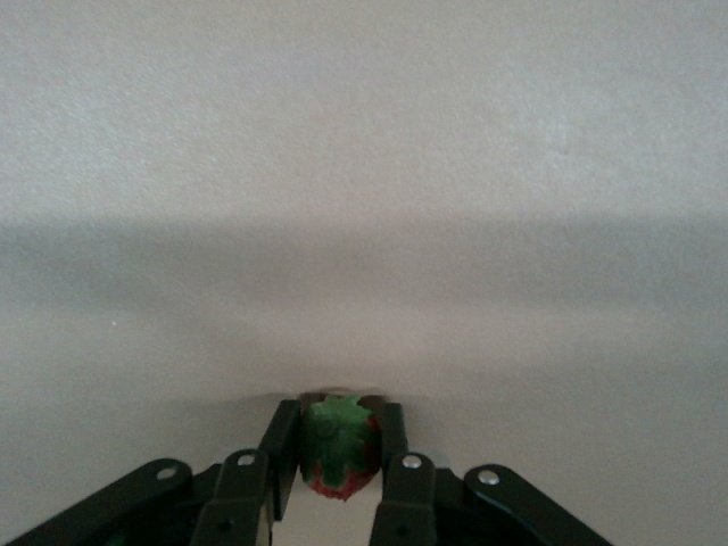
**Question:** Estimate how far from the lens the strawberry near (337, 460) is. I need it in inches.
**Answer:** ~5.5 inches

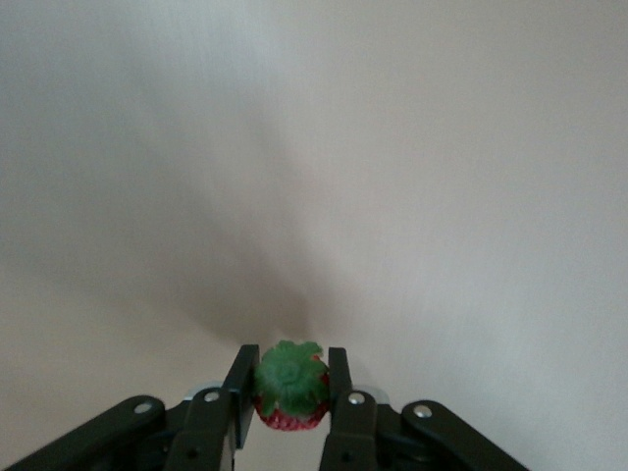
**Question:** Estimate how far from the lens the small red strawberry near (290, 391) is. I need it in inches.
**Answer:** ~5.0 inches

